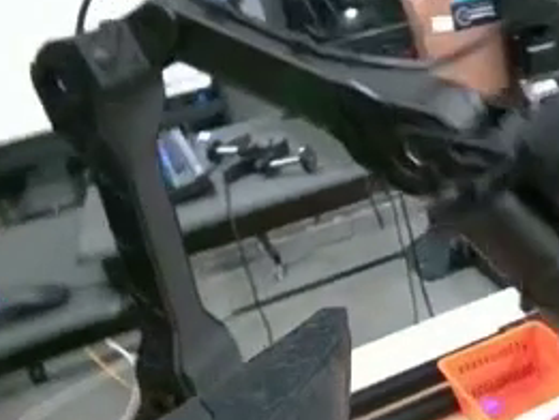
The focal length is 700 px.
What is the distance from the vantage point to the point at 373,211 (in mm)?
3665

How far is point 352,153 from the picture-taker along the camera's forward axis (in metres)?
0.421

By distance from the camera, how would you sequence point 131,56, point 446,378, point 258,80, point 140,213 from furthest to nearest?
point 446,378 > point 140,213 > point 131,56 > point 258,80

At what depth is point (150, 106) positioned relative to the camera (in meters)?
0.522

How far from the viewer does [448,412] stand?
66.1 centimetres

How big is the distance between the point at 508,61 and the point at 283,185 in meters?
1.475

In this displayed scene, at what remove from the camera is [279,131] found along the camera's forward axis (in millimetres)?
1297

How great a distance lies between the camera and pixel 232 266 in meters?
3.525

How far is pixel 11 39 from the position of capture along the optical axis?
296.6cm

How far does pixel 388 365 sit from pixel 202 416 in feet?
2.363

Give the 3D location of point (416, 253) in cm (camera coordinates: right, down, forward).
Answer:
(59.4, 19.0, 294.0)

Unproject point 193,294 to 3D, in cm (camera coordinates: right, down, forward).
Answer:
(-6.5, 6.8, 58.2)

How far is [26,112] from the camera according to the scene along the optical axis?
119.90 inches

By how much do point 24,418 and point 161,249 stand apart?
2410 mm

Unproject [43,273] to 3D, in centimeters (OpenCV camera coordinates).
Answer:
(-36.2, 10.1, 120.2)

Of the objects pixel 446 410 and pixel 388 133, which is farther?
pixel 446 410

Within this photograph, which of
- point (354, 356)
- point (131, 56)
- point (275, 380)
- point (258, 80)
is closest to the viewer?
point (275, 380)

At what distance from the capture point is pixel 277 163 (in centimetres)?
109.9

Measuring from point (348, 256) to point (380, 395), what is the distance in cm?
254.1

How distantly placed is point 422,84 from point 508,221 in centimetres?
10.1

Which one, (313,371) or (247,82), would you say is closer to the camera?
(313,371)

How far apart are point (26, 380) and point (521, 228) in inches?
116.09

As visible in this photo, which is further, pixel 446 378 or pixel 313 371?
pixel 446 378
